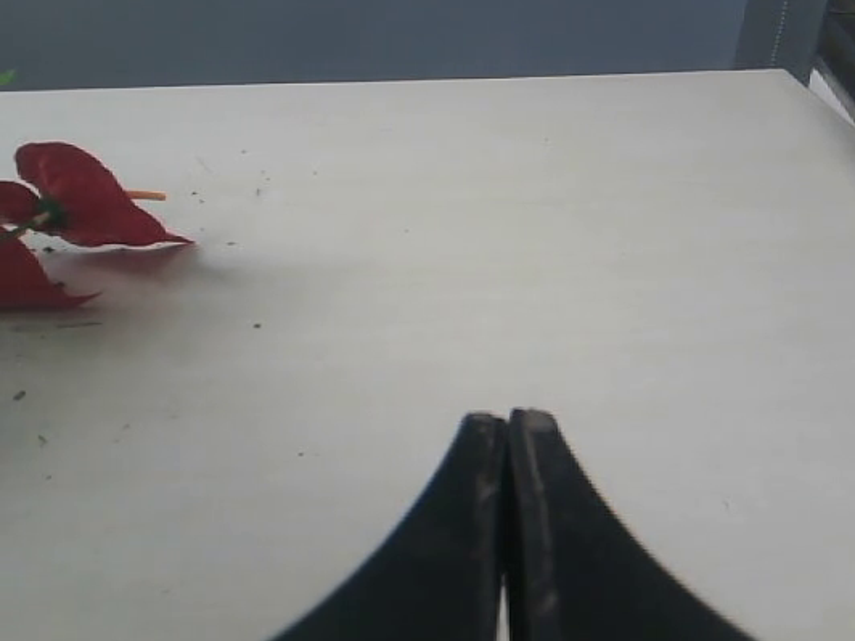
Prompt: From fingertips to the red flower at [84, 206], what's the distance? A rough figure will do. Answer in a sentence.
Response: The distance separating the red flower at [84, 206] from the fingertips is 36 centimeters.

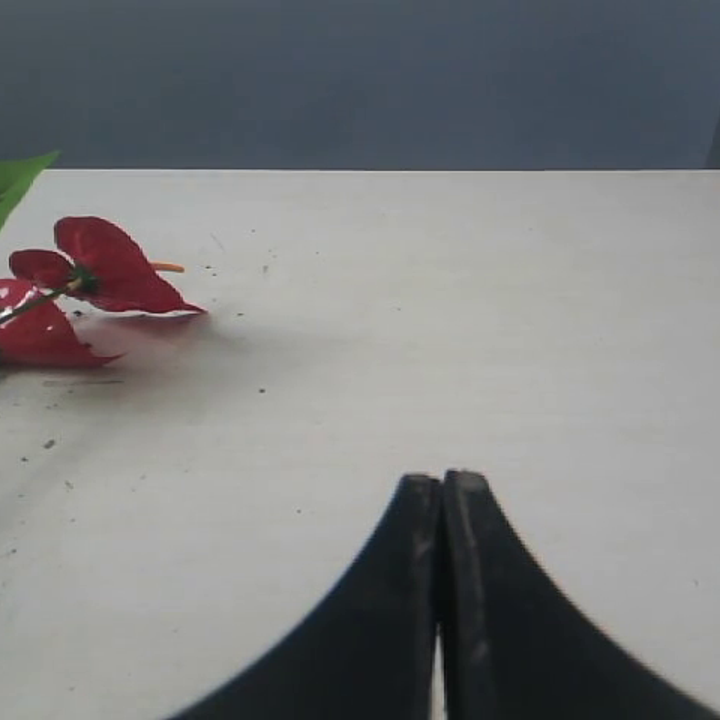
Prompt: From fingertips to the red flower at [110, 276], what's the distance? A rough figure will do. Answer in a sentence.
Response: The distance separating the red flower at [110, 276] from the fingertips is 36 centimeters.

